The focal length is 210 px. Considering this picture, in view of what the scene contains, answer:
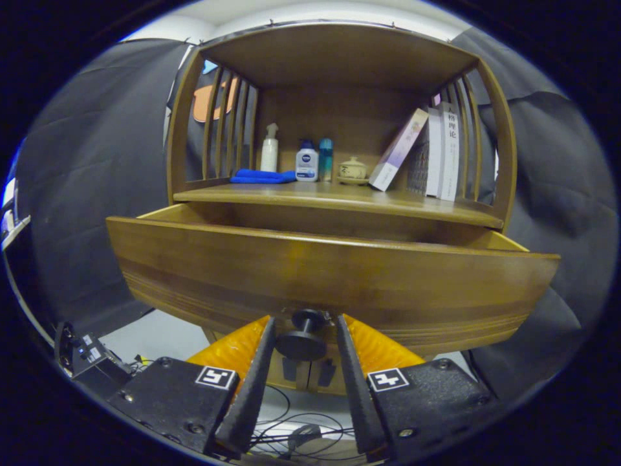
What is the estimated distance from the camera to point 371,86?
1.453 ft

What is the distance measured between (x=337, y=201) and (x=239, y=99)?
1.594 feet

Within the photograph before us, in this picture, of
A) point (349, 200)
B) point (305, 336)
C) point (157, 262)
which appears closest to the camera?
point (305, 336)

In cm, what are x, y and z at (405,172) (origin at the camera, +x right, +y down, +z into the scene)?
(27.2, -20.0, 52.9)

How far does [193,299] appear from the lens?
0.620ft

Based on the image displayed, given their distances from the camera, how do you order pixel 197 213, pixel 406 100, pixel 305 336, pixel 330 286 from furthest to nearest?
pixel 406 100, pixel 197 213, pixel 330 286, pixel 305 336

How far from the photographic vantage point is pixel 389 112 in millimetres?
475

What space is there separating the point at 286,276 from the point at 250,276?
0.032 metres

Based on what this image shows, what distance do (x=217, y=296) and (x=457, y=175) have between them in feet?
1.598

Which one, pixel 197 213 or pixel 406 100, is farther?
pixel 406 100

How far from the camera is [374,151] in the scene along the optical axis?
1.743 feet

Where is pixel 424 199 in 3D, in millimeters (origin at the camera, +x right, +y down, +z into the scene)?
(211, -73, 339)

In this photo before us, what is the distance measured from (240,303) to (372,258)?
0.126 meters

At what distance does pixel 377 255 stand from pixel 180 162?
1.168ft

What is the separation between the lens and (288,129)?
548mm

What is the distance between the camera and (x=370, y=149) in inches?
20.87

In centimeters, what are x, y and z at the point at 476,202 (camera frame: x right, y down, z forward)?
(30.4, -6.7, 28.6)

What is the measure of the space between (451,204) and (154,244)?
0.450 metres

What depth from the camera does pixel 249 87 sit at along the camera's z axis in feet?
1.400

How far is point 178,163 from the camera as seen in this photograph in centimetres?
29.0

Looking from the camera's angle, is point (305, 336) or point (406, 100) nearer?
point (305, 336)

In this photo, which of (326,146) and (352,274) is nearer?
(352,274)

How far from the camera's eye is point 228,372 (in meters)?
0.061
